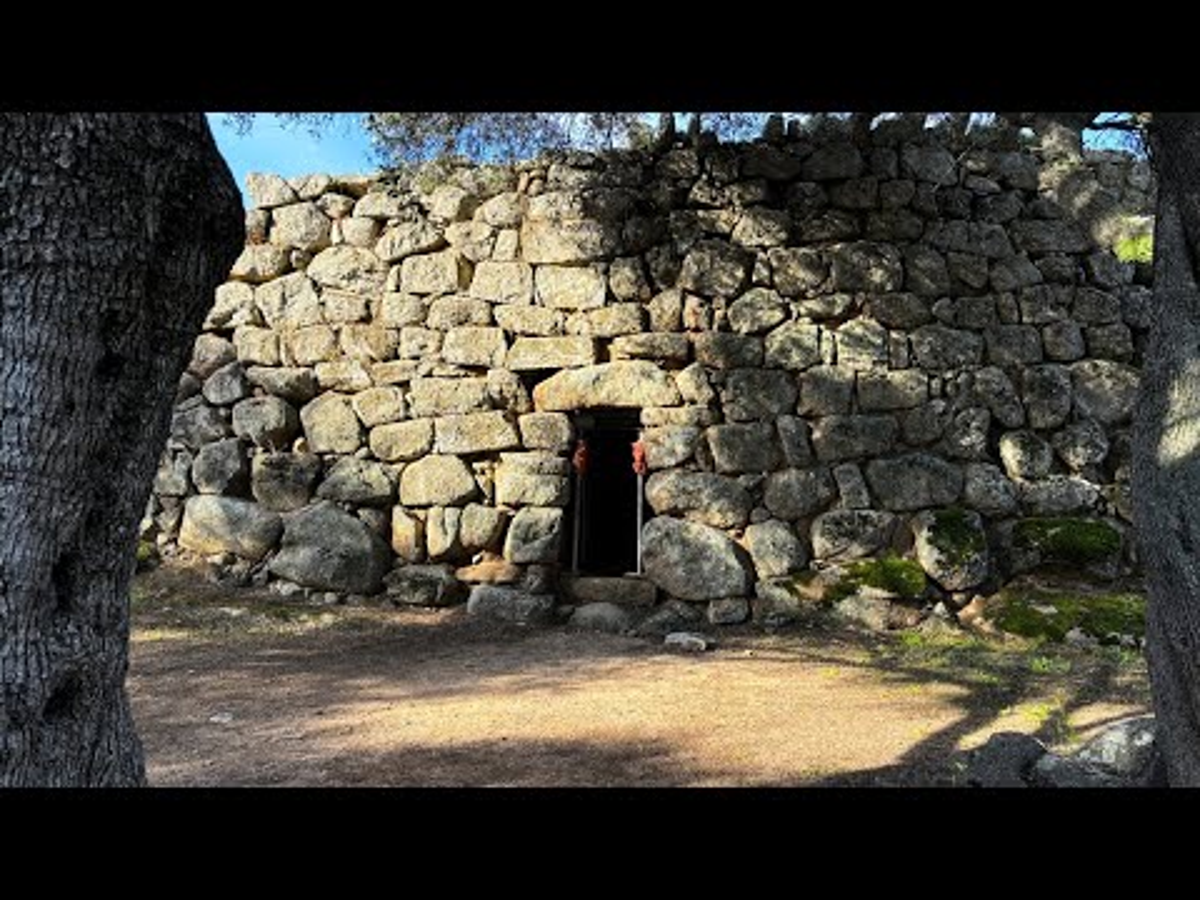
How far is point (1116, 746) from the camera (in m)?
3.63
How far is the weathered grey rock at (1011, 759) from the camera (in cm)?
356.4
